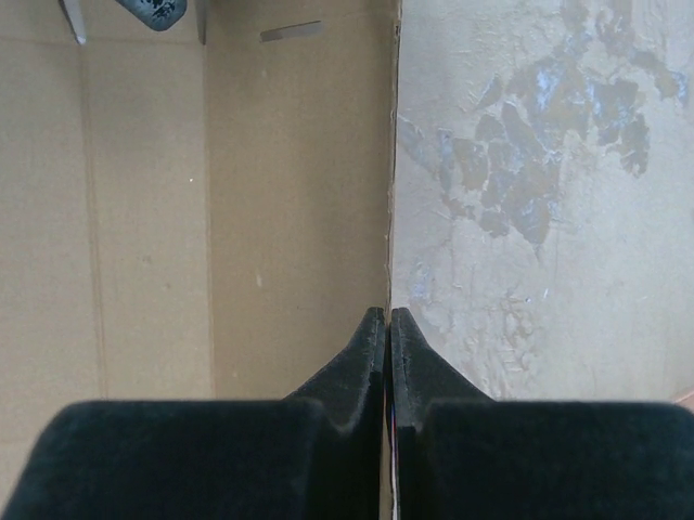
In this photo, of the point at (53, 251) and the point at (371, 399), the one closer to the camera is the point at (371, 399).
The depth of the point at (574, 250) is 10.8 inches.
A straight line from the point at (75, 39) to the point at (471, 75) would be 7.2 inches long.
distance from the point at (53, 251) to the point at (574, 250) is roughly 10.7 inches
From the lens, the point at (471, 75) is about 9.7 inches away.
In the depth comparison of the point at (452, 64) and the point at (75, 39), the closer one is the point at (75, 39).
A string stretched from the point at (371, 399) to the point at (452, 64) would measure 8.4 inches.
